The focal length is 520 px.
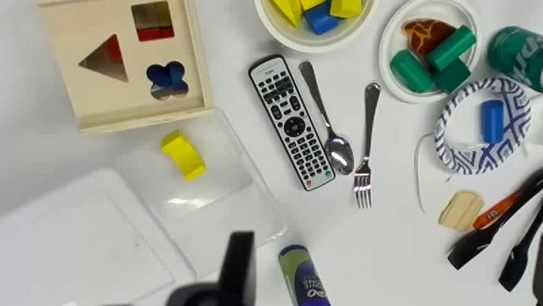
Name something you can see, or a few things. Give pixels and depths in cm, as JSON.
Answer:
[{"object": "Sprite can", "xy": [530, 58], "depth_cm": 65.4}, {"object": "bowl", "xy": [312, 43], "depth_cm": 63.5}, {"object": "yellow arched block", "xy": [183, 155], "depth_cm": 69.0}, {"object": "remote", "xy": [294, 123], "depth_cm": 71.4}, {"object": "box", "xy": [242, 216], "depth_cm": 77.9}]

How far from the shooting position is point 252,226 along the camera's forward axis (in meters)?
0.79

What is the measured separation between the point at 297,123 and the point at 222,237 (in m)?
0.21

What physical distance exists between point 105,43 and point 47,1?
0.06 metres

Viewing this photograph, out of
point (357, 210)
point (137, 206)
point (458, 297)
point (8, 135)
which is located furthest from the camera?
point (458, 297)

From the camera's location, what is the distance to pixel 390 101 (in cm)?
75.1

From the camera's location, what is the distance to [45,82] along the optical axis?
2.158 ft

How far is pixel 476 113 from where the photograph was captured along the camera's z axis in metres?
0.78

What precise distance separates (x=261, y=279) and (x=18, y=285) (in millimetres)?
365

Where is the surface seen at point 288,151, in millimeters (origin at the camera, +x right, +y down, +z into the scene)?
(24, -1, 729)

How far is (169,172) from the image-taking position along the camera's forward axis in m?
0.73

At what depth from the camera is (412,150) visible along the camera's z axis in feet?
2.60

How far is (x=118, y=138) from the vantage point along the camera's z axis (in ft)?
2.30

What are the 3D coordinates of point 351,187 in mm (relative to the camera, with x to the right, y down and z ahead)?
(124, 53, 798)

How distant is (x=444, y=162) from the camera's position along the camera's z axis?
2.528ft

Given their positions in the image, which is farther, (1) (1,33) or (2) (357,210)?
(2) (357,210)

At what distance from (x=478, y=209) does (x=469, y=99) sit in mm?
206

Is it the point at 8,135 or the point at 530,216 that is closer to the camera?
the point at 8,135
